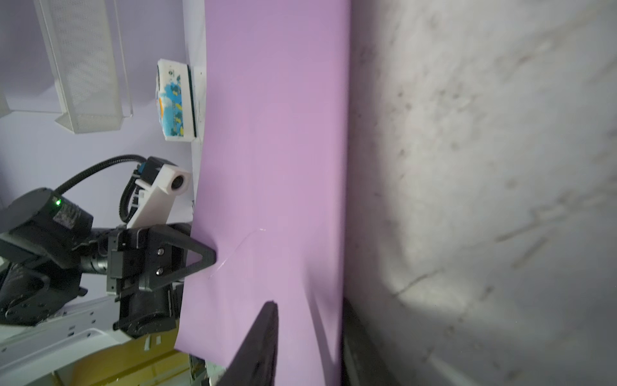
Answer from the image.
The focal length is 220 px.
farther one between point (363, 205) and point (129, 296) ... Point (129, 296)
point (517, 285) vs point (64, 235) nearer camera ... Point (517, 285)
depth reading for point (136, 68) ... 494 mm
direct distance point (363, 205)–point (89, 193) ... 728 mm
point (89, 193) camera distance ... 543 mm
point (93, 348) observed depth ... 372 mm
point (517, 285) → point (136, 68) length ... 678 mm
